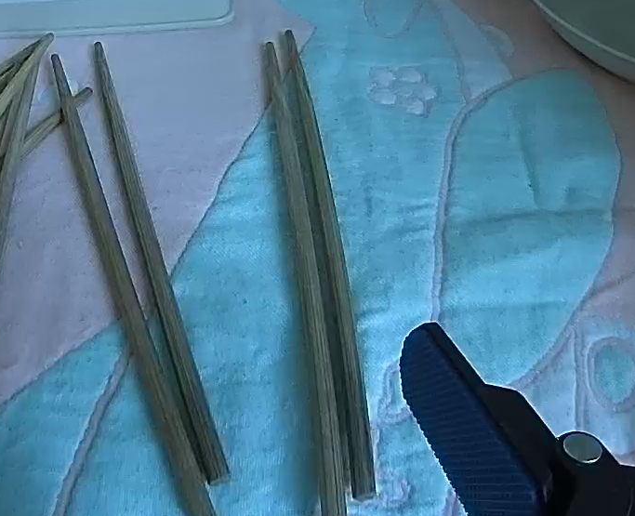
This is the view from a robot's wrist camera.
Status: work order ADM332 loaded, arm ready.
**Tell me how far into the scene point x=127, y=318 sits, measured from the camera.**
18.1 centimeters

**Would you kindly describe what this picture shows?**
Several wooden chopsticks lie on a pink and light blue quilted cloth, with part of a gripper at the lower right and the edge of a pale rounded object at the upper right.

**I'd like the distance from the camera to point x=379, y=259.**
20.7 centimeters

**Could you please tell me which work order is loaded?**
ADM332

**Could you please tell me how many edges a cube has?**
A cube has twelve edges.

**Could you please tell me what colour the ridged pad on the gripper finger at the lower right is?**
Dark blue

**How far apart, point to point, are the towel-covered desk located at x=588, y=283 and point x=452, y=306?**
6.0 centimeters

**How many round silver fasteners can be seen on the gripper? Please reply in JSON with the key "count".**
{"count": 1}

